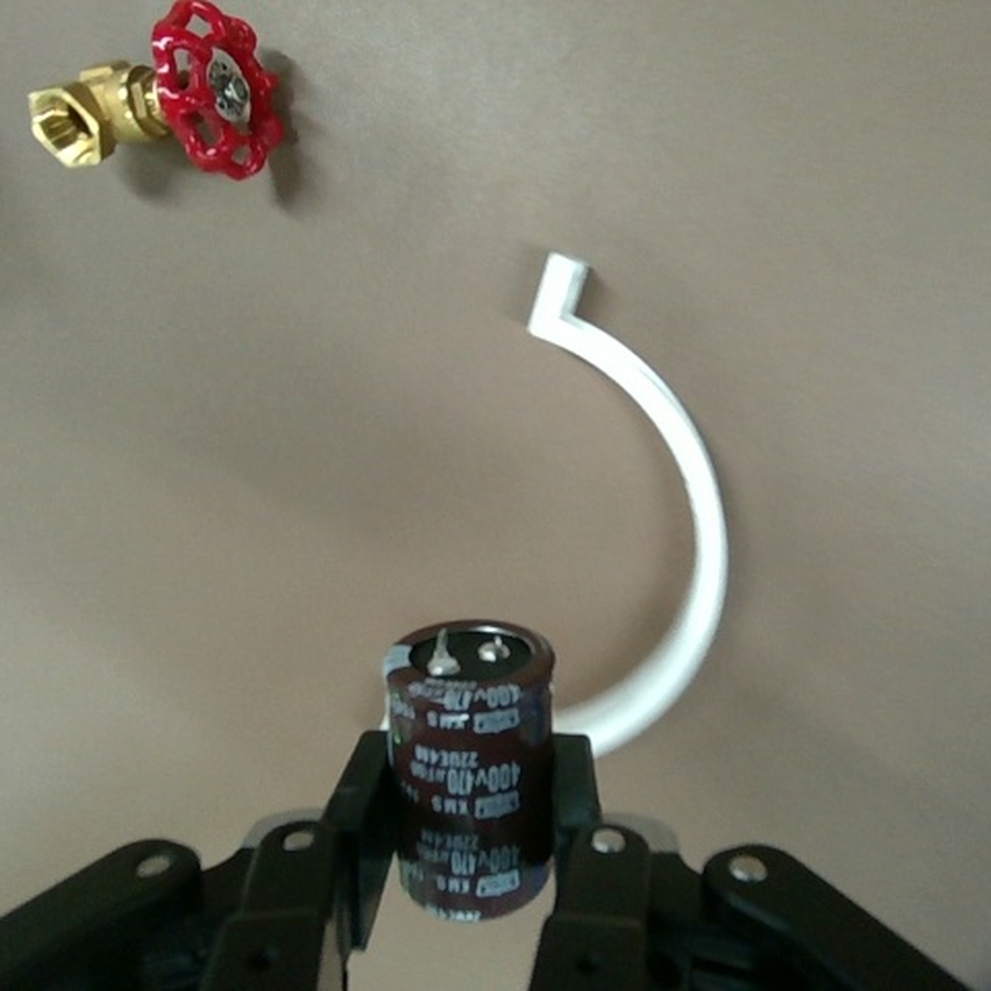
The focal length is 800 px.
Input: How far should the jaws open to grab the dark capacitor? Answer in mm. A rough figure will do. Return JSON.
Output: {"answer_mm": 29}
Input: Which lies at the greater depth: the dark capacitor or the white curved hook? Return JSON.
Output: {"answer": "white curved hook"}
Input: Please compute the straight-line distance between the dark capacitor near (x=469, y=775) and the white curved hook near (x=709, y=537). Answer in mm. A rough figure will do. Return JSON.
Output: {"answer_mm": 139}
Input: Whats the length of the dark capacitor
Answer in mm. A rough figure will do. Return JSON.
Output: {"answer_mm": 54}
